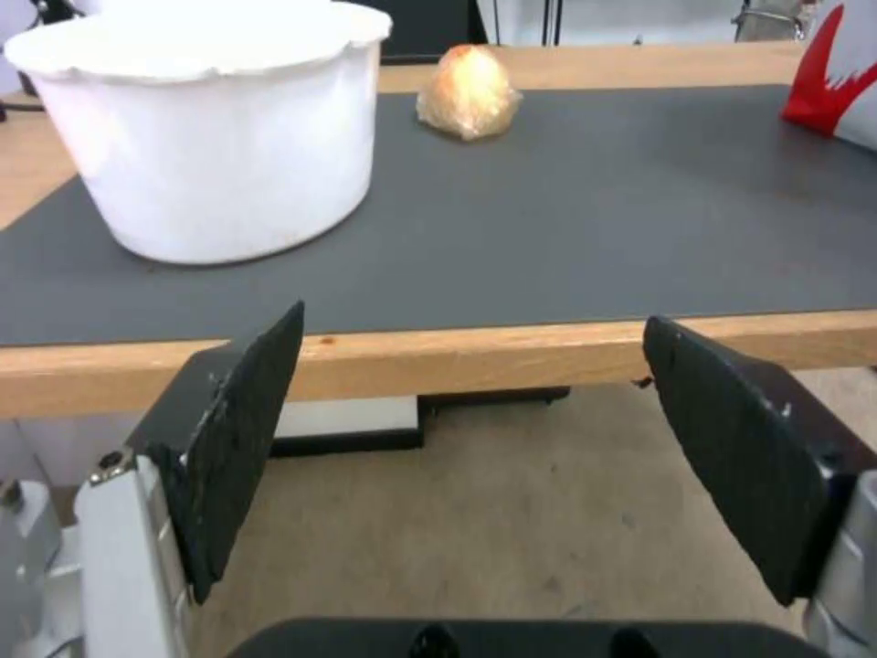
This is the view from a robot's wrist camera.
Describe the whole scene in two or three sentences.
A gripper with two dark fingers is held in front of a table that has a dark grey top and a light brown edge. On the table are a large white tub, a small round orange and whitish item that looks wrapped in clear plastic, and part of a red and white object at the right. A plain beige-grey floor can be seen below the table.

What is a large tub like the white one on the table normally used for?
It is normally used for holding or storing things.

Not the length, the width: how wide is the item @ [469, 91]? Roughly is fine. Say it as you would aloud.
eight centimetres

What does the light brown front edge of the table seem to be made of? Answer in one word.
Wood

